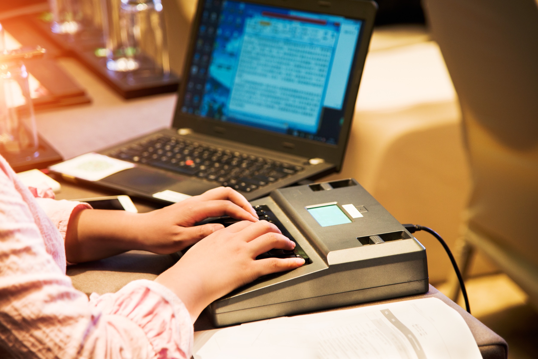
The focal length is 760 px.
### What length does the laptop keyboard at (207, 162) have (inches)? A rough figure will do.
approx. 11 in

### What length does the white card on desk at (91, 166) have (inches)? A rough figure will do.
approx. 5 in

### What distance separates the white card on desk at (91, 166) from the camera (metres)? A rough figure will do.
approx. 1.11 m

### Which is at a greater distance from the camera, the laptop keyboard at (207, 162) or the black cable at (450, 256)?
the laptop keyboard

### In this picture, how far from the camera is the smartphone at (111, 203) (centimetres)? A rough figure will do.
approx. 99 cm

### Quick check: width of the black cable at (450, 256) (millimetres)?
approx. 6 mm

